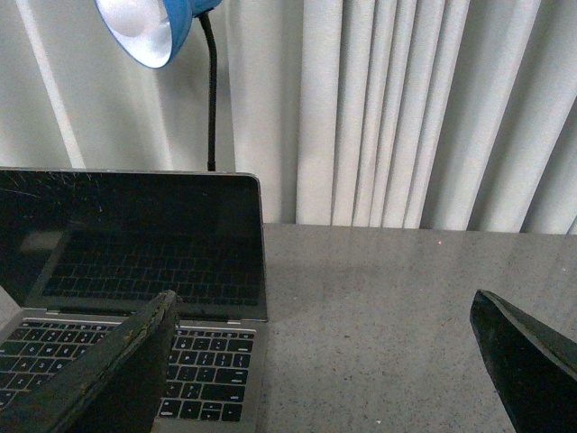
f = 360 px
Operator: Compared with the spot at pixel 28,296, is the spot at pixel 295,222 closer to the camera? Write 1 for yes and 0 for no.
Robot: 0
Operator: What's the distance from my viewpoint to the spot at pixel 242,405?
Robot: ~335 mm.
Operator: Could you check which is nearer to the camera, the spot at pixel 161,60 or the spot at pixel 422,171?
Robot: The spot at pixel 161,60.
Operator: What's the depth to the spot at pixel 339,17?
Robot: ~435 mm.
